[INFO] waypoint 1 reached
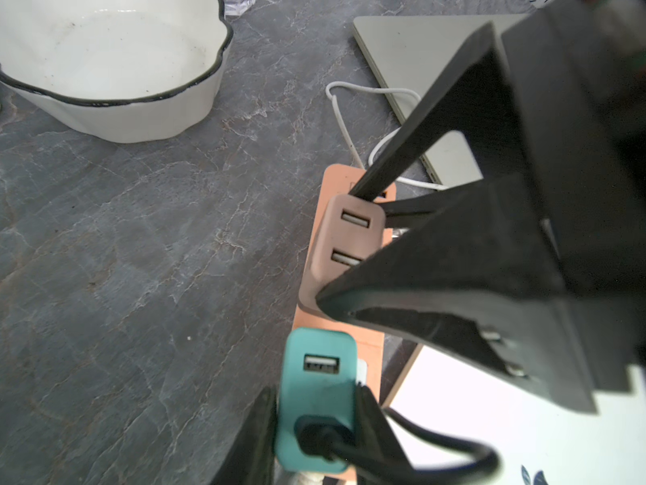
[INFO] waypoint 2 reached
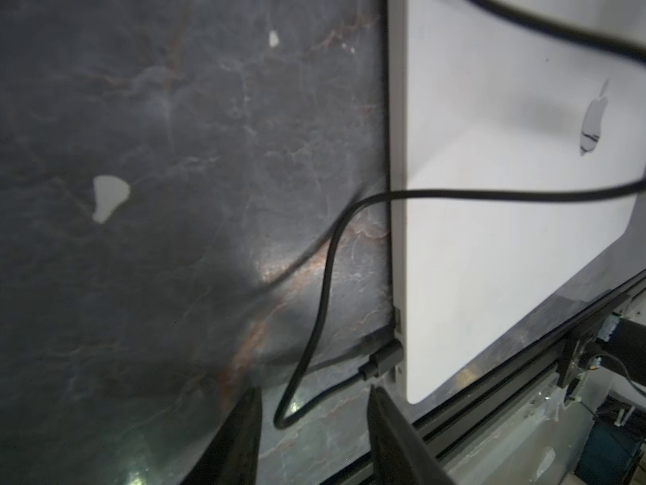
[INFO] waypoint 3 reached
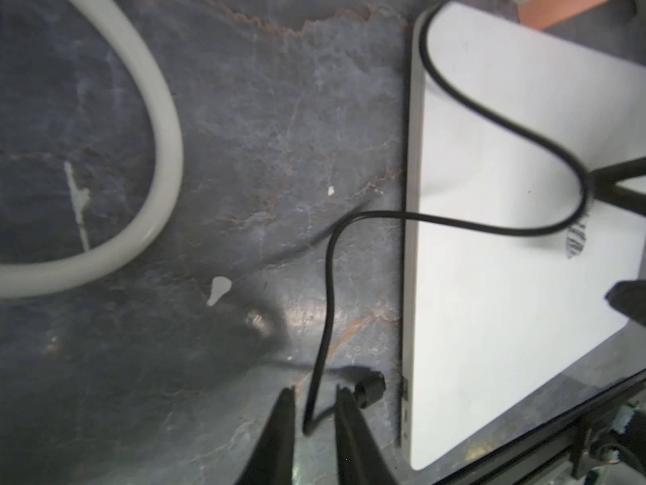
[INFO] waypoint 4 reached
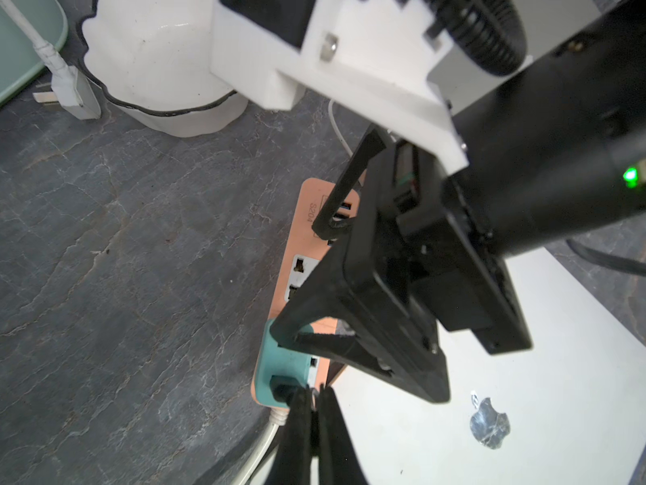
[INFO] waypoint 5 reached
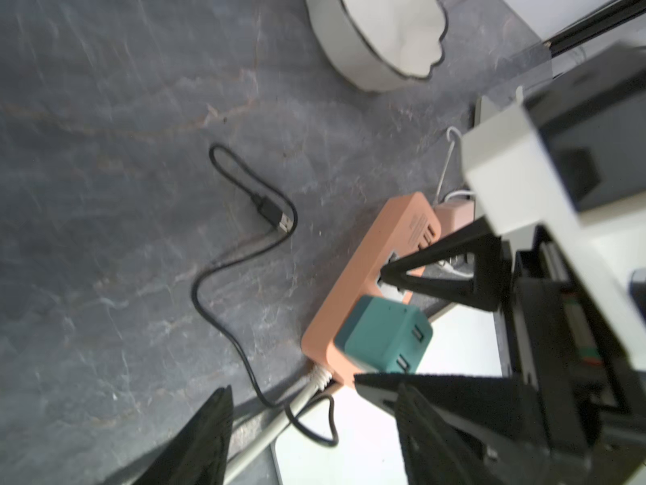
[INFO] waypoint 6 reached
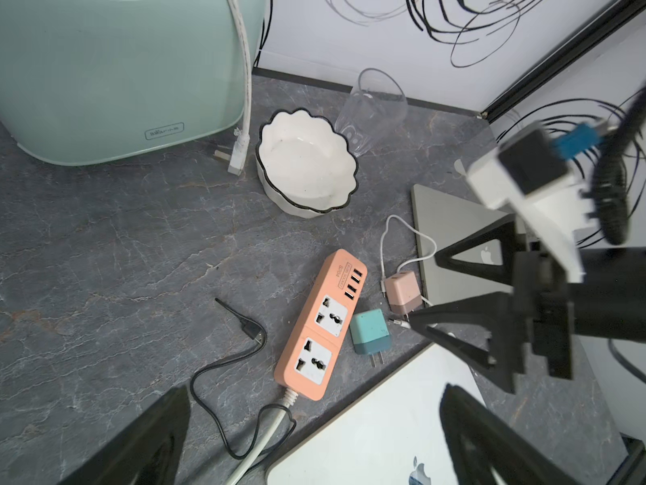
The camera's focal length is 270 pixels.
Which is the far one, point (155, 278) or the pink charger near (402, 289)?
The pink charger near (402, 289).
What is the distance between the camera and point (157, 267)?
Roughly 26.8 centimeters.
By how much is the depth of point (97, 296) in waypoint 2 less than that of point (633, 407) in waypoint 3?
29.1 centimeters.
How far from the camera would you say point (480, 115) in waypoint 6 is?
Roughly 71.5 centimeters.
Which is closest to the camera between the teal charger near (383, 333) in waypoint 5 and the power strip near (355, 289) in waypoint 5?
The teal charger.
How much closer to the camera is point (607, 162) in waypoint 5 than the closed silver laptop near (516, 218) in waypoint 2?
7.1 centimeters.
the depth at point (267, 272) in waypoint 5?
Roughly 18.5 centimeters.
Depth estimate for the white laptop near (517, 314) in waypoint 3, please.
Roughly 17.6 centimeters.
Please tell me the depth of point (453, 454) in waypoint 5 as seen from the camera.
Roughly 6.4 centimeters.
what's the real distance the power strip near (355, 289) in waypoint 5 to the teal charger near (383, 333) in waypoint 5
Roughly 4.5 centimeters.
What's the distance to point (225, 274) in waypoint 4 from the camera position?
Roughly 21.9 centimeters.
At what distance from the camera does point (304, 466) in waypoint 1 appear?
Roughly 7.7 centimeters.
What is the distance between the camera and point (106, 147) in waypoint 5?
Roughly 13.6 centimeters.
